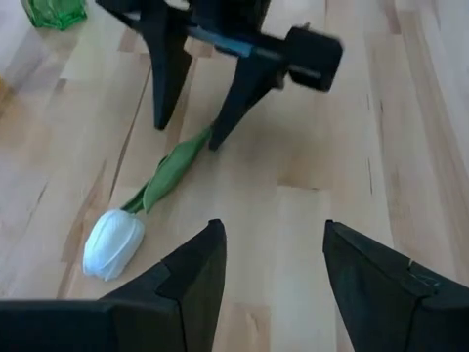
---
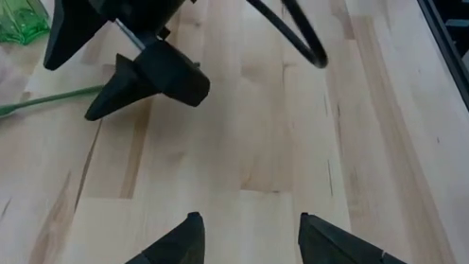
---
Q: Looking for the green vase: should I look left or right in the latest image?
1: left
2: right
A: 1
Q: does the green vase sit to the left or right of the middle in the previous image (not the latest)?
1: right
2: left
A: 2
